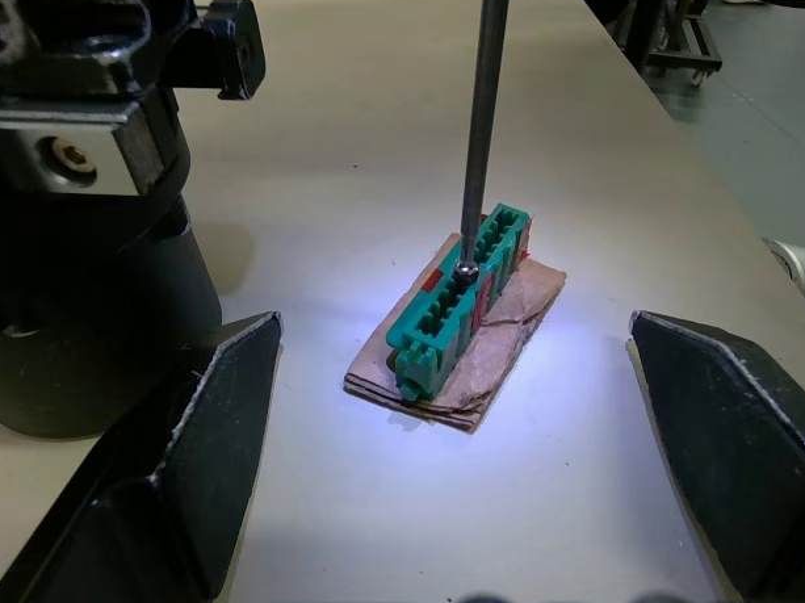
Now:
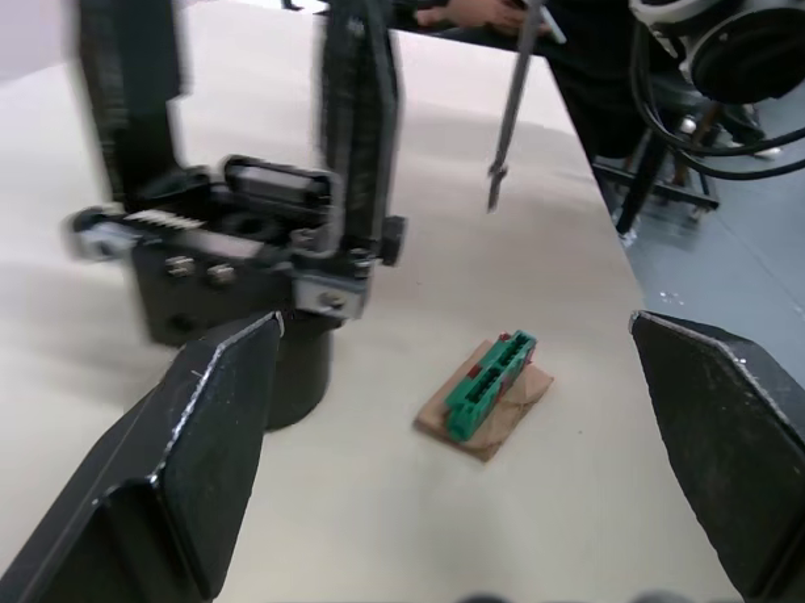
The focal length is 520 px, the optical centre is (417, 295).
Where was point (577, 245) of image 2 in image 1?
[574, 86]
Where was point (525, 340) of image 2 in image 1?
[512, 219]
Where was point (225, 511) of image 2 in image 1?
on the gripper
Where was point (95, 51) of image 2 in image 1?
out of view
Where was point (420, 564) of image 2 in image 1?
out of view
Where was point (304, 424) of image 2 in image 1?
hidden
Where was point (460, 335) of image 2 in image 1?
[414, 230]
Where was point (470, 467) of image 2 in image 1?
[443, 440]
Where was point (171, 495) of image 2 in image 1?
on the gripper
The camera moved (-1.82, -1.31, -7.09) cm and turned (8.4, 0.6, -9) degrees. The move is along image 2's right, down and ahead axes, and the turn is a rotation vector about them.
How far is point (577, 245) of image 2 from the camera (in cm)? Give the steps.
Same point in image 1: (574, 86)
Lens distortion: small
With the camera's turn undone = (574, 86) rotated by (-8.4, -0.6, 9) degrees = (585, 195)
Disparity in y = 195 - 245 = -50 px
Pixels from centre = 195 - 295 = -100 px
Depth = (focal length × move down - pixels from centre × move ahead) / disparity = (520 × (-1.31) - (-100) × (-7.09)) / (-50) = (-681.2 - 709) / (-50) = -1390.2 / (-50) = 27.8 cm
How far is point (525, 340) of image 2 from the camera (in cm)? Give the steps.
Same point in image 1: (512, 219)
Lens distortion: small
With the camera's turn undone = (512, 219) rotated by (-8.4, -0.6, 9) degrees = (510, 311)
Disparity in y = 311 - 340 = -29 px
Pixels from centre = 311 - 295 = 16 px
Depth = (focal length × move down - pixels from centre × move ahead) / disparity = (520 × (-1.31) - 16 × (-7.09)) / (-29) = (-681.2 - (-113.44)) / (-29) = -567.76 / (-29) = 19.6 cm
